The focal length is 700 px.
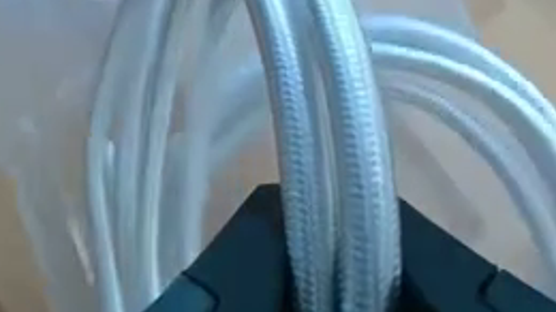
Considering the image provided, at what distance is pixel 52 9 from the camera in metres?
0.264

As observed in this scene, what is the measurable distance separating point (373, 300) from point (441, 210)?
0.757 ft

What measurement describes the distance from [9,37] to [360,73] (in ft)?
0.682

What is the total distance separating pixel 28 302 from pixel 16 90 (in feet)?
0.248

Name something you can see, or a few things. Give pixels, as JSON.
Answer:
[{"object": "clear plastic bag", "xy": [45, 67]}, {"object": "coiled white cable", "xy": [313, 129]}]

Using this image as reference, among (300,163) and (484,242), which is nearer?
(300,163)

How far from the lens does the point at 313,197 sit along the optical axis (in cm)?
8.3

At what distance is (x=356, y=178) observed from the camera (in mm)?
81

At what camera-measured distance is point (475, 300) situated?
0.071 meters

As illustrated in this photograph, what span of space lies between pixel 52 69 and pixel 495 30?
20.5cm

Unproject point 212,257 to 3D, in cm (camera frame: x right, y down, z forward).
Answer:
(-0.7, 1.1, 7.9)

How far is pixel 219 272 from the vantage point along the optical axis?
0.076m

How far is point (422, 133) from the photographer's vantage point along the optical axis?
0.308 meters

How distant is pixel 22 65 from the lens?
256 mm

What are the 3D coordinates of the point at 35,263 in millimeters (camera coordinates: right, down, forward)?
(-84, 37, 242)

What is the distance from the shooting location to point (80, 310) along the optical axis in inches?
9.45
